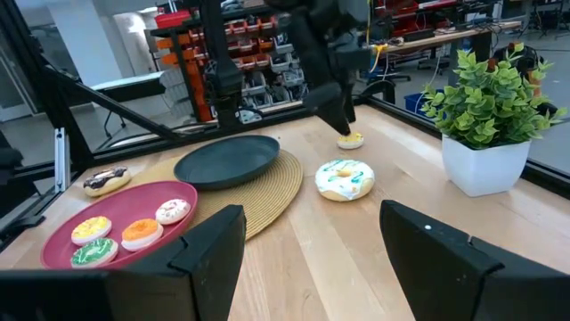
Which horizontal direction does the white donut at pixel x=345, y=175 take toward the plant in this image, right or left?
right
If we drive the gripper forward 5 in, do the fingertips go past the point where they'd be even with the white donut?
no
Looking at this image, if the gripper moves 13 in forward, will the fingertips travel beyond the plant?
yes
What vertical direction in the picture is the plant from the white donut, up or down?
up
